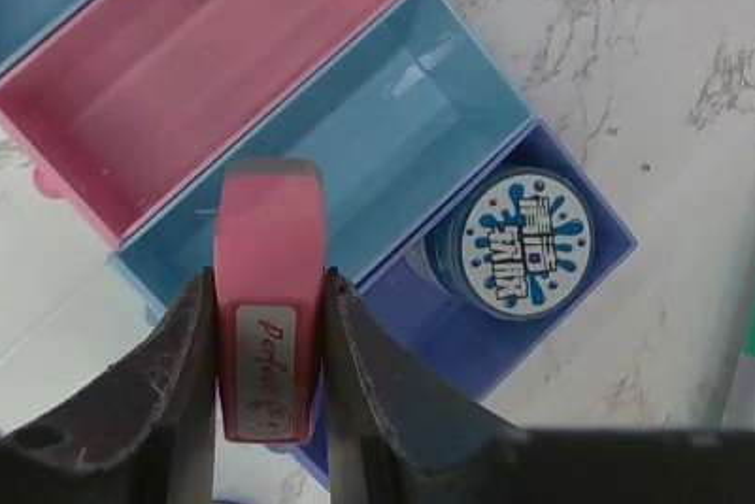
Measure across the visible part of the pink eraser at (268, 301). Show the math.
Physical span ≈ 1.8 cm
Opposite edges: (218, 301), (319, 301)
Apparent span = 319 - 218 = 101 px
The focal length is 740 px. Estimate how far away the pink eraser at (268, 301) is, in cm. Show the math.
Distance from the camera = focal length × physical span / apparent span = 740 × 1.8 / 101 = 13.2 cm
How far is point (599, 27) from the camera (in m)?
0.38
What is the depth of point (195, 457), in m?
0.09
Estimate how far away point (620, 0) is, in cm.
38.4
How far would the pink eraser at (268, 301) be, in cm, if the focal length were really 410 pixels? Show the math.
Distance from the camera = focal length × physical span / apparent span = 410 × 1.8 / 101 = 7.3 cm
